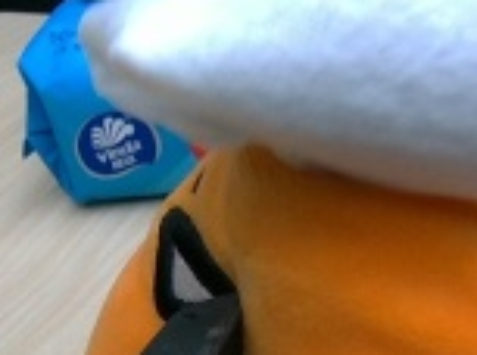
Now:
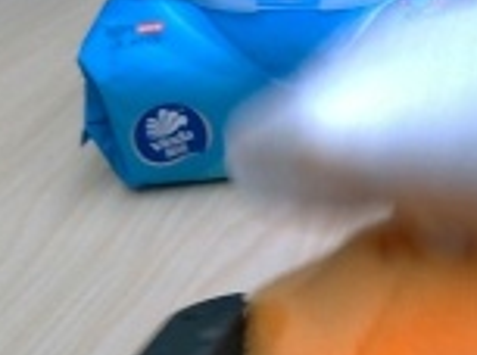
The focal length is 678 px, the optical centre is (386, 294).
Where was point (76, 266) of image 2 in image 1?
[9, 282]
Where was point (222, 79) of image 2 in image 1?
hidden
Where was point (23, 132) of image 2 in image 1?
out of view
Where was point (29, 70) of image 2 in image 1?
out of view
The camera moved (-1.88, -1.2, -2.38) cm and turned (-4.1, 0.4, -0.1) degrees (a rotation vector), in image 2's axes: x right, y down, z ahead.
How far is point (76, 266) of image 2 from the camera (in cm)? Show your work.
In image 1: (9, 282)
Lens distortion: small
Corrected for the turn = (9, 282) rotated by (4.1, -0.4, 0.1) degrees = (1, 233)
Parallax in x = 1 − 76 = -75 px
Pixels from centre = 1 − 386 = -385 px
Depth = (focal length × move right − pixels from centre × move ahead) ÷ parallax = (678 × (-1.88) − (-385) × (-2.38)) ÷ (-75) = (-1274.64 − 916.3) ÷ (-75) = -2190.94 ÷ (-75) = 29.2 cm
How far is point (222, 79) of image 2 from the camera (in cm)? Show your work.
In image 1: hidden, so can't triangulate
Depth ≈ 29.3 cm
